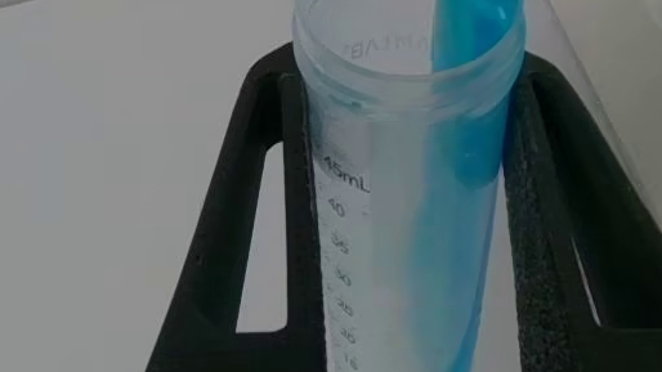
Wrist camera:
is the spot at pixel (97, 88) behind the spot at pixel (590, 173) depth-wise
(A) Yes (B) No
(A)
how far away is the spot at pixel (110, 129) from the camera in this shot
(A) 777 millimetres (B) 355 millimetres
(B)
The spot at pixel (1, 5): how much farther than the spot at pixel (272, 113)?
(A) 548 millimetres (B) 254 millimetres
(B)
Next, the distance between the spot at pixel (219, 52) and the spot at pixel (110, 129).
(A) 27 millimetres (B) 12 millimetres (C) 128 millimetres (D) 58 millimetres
(D)
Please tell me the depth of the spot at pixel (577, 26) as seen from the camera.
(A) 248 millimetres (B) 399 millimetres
(B)
